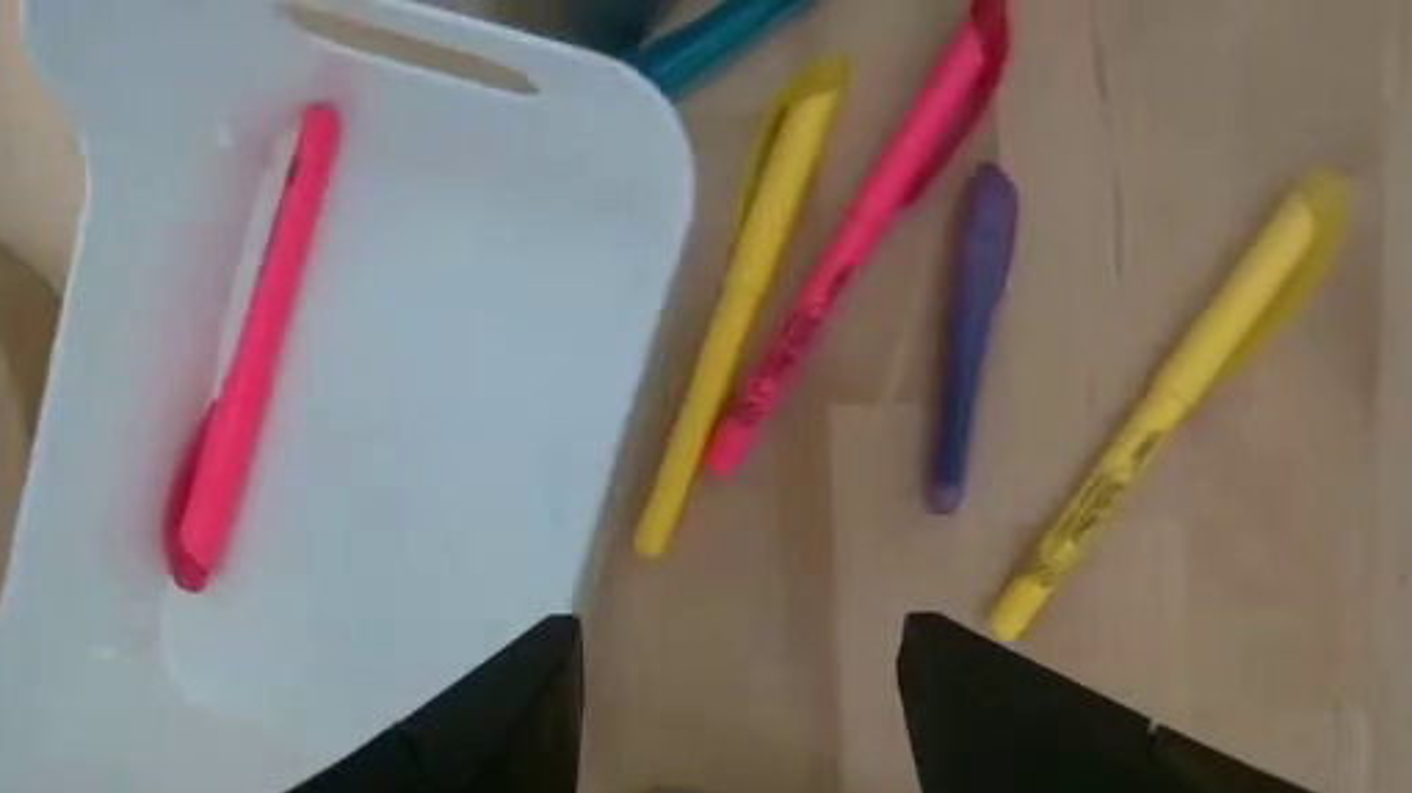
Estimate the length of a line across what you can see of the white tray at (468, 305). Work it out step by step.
Actual size ≈ 14.4 cm
Edges: (46, 394), (604, 502)
Size in the image = √((604 - 46)² + (502 - 394)²) = 568 px
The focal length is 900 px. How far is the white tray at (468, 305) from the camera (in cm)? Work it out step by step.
Depth = focal length × actual size / size in the image = 900 × 14.4 / 568 = 22.8 cm
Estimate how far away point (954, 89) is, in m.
0.222
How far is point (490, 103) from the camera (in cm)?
21.4
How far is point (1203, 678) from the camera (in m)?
0.239
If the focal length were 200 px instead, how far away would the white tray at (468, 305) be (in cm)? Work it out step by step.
Depth = focal length × actual size / size in the image = 200 × 14.4 / 568 = 5.1 cm
